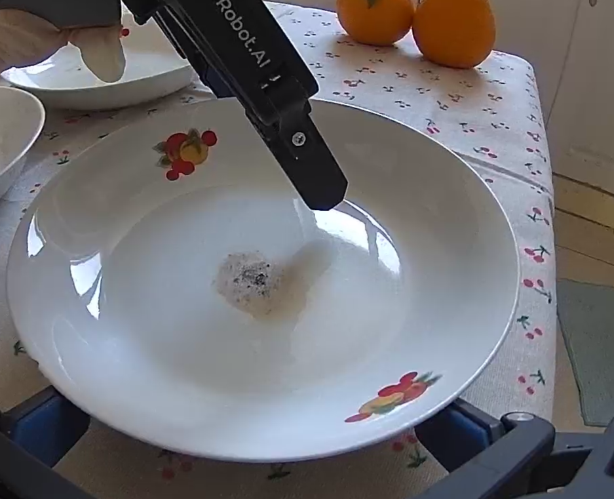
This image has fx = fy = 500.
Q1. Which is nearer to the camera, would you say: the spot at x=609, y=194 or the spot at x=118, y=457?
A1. spot at x=118, y=457

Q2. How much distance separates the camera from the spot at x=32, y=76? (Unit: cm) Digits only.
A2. 34.6

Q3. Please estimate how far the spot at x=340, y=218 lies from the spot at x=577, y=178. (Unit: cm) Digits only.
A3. 126.0

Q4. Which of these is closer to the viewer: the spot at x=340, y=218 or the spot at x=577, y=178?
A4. spot at x=340, y=218

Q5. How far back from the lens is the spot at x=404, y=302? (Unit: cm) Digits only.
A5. 15.9

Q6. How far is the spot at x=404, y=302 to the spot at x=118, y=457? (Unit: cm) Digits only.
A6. 10.4

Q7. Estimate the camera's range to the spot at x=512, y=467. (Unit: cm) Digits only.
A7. 7.0

